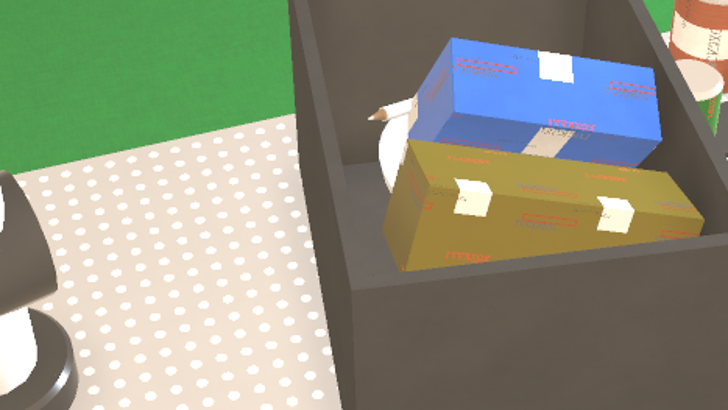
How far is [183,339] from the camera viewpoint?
115.3 centimetres

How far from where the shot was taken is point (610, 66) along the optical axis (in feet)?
3.43

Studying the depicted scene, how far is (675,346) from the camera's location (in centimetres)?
95.7

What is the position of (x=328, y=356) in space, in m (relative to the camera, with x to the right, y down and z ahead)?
(-0.028, 0.116, 1.136)

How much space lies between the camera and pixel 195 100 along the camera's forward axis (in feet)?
8.60

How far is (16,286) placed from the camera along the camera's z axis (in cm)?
100.1

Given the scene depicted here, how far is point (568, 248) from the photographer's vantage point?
37.94 inches

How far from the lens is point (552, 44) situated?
1.25 meters

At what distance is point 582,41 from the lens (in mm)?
1248

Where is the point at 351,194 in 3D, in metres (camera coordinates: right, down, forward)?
(-0.011, -0.010, 1.272)

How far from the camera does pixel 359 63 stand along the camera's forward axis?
1.23 metres

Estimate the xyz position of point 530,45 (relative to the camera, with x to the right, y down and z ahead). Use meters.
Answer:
(0.142, -0.136, 1.243)
